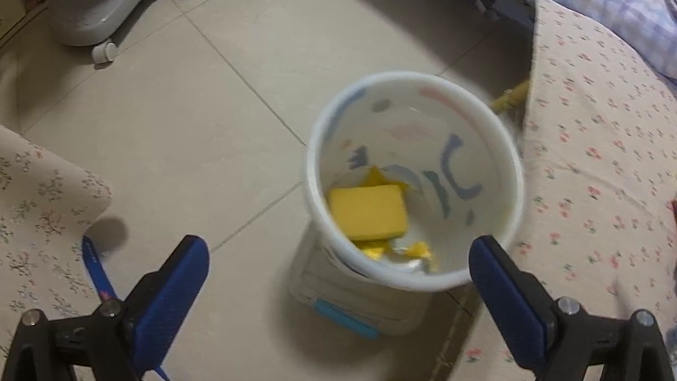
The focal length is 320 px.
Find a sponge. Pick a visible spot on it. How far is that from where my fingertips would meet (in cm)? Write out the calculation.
Where the fingertips would meet: at (338, 235), depth ≈ 13.1 cm
Sponge: at (367, 214), depth ≈ 35.6 cm
Forward = object depth - fingertip depth = 35.6 - 13.1 = 22.5 cm
Right of the fingertips ≈ 3.2 cm
Down from the fingertips ≈ 3.6 cm
Total distance = √(forward² + right² + down²) = √(22.5² + 3.2² + 3.6²) = 23.0 cm
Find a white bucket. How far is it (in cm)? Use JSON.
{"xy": [430, 136], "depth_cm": 34.3}
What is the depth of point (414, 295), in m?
0.364
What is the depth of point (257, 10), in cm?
76.2
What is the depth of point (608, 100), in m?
0.282
